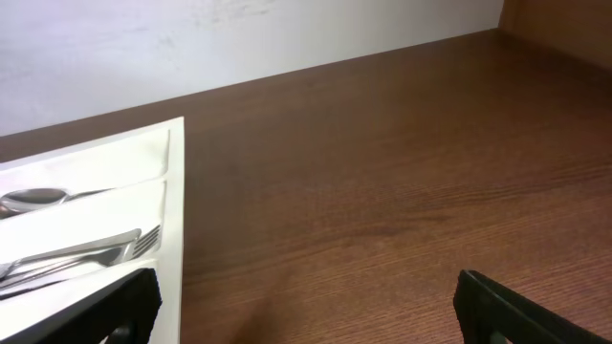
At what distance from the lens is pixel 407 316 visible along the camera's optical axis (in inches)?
8.98

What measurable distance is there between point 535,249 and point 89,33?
65.1cm

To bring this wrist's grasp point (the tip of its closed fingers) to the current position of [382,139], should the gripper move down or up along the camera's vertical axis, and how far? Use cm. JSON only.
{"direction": "up", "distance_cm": 7.4}

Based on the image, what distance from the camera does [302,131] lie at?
17.20 inches

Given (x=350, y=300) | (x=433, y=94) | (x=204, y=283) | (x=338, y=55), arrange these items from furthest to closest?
(x=338, y=55) → (x=433, y=94) → (x=204, y=283) → (x=350, y=300)

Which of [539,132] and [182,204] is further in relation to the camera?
[539,132]

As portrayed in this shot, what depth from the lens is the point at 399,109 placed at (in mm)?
450

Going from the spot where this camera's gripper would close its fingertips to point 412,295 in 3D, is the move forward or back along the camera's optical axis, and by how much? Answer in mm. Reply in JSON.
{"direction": "forward", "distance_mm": 145}

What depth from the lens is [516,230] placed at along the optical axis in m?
0.27

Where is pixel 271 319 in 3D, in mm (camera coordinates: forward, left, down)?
(239, 25, 115)

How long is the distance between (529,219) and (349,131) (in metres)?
0.22

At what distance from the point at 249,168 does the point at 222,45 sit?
0.28 meters

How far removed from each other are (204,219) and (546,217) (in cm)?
33.0

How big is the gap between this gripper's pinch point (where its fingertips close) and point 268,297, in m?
0.17

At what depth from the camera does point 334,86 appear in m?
0.53

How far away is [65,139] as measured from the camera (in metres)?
0.51

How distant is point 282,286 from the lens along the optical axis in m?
0.26

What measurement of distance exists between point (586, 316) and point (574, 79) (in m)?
0.39

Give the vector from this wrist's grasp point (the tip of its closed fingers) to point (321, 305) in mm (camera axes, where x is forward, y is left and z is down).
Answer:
(148, -15, 71)

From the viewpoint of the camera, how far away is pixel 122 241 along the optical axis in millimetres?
314

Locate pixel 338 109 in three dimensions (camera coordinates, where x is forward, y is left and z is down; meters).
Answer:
(0.471, -0.054, -0.093)

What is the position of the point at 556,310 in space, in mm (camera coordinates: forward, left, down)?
(219, -180, 99)

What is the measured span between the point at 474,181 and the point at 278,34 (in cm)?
41.4

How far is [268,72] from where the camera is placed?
1.953ft

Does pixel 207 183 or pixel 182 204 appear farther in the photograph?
pixel 207 183

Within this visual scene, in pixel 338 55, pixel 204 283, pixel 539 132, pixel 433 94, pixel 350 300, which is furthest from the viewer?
pixel 338 55

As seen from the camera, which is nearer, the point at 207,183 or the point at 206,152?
the point at 207,183
